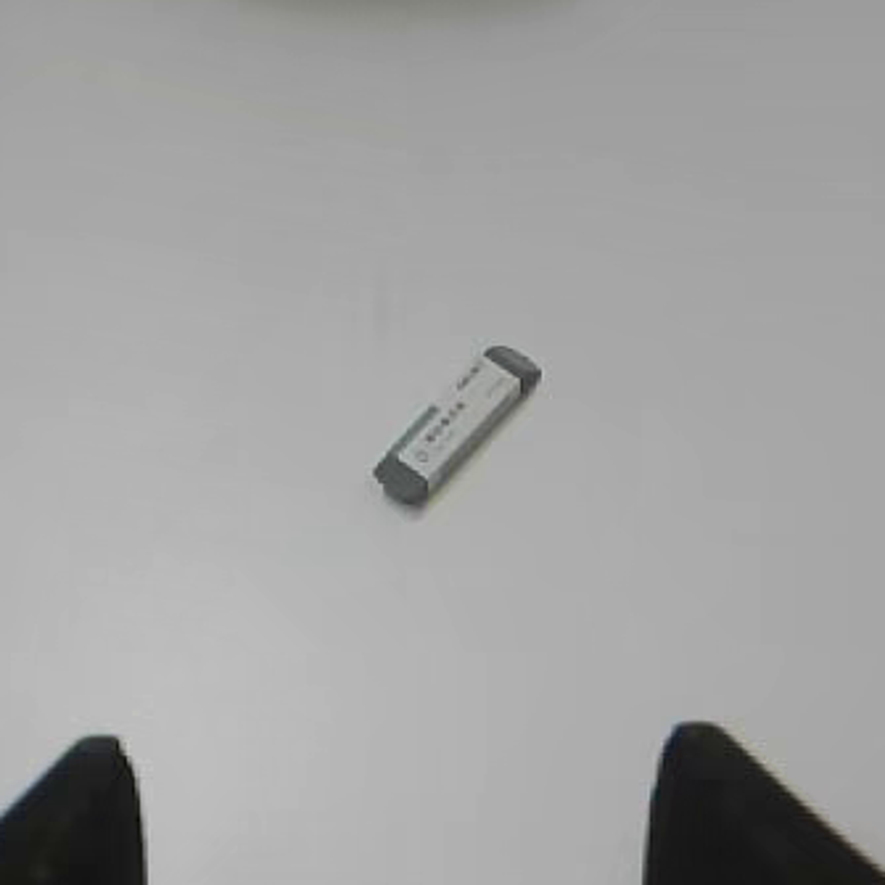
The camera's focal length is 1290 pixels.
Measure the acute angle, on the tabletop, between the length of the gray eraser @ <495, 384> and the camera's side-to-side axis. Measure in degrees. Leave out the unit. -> 51
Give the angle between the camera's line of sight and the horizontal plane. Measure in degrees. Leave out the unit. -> 58
